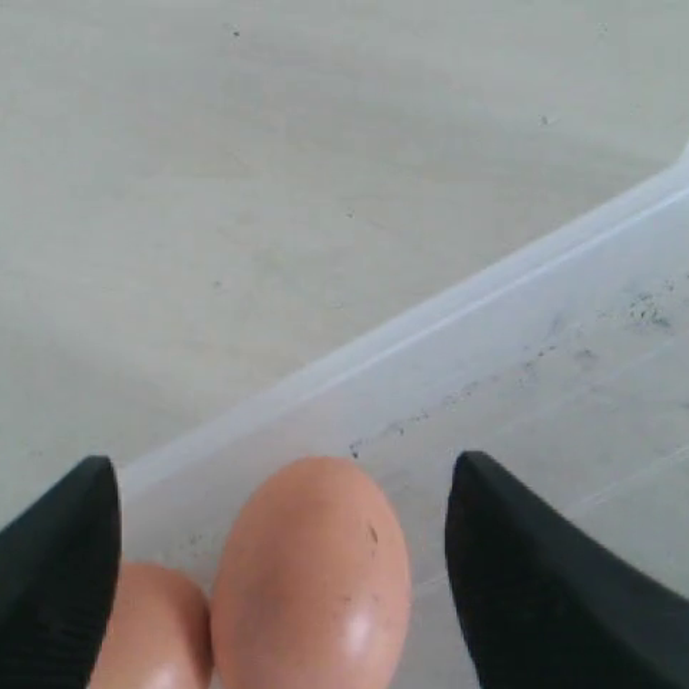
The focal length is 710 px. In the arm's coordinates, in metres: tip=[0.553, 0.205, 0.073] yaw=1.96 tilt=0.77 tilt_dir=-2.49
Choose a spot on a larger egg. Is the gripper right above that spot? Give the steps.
Larger egg: at (313, 576)
Going straight down, the gripper lands at: (309, 518)
Error right in the image ≈ 0.001 m
Error up in the image ≈ -0.011 m
Image right, in the arm's axes = (cos(yaw), sin(yaw)) = (cos(1.96), sin(1.96)) = (-0.379, 0.925)
Image up, in the arm's axes = (-sin(yaw), cos(yaw)) = (-0.925, -0.379)
Move = error right * image right + error up * image up = 0.001 * (-0.379, 0.925) + (-0.011) * (-0.925, -0.379) = (0.010, 0.005) m
New position = tip + move = (0.553, 0.205) + (0.010, 0.005) = (0.563, 0.210) m
Length of the move = sqrt(0.010^2 + 0.005^2) = 0.011 m
Lined up (within 0.02 m)? 0.011 < 0.02, so yes
